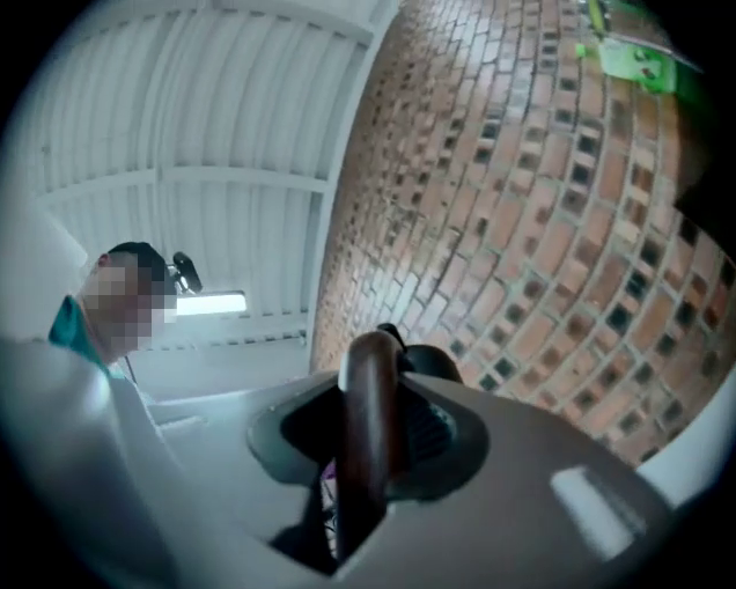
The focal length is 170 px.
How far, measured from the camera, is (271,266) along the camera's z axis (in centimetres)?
166.5

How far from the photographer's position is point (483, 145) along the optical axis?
1.003ft

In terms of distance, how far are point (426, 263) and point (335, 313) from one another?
850 millimetres

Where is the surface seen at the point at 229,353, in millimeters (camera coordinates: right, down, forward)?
(-1789, 776, 1873)

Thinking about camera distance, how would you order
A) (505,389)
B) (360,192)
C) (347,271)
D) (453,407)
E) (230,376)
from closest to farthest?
(453,407)
(505,389)
(360,192)
(347,271)
(230,376)

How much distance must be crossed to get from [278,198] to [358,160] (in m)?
0.89

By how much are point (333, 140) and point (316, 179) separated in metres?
0.42

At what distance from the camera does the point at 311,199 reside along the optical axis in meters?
1.46

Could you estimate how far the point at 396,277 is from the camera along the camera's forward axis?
64.7cm

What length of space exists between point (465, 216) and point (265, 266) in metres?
1.80

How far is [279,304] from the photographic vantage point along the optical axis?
1.99 meters

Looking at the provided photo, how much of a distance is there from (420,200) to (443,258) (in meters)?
0.21

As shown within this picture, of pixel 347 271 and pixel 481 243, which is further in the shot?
pixel 347 271

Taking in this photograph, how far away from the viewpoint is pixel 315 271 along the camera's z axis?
1.57m

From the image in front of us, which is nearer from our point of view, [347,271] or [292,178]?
[347,271]

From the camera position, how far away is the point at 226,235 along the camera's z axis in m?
1.27

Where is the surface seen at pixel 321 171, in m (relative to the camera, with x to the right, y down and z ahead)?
(-0.423, -1.088, 1.329)

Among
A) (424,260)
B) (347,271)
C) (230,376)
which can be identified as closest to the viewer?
(424,260)

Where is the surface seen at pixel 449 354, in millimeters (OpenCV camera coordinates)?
(236, 176, 465)

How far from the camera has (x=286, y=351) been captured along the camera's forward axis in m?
2.21

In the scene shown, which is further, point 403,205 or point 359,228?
point 359,228

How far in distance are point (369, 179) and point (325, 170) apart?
2.956ft

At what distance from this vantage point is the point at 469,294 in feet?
1.34
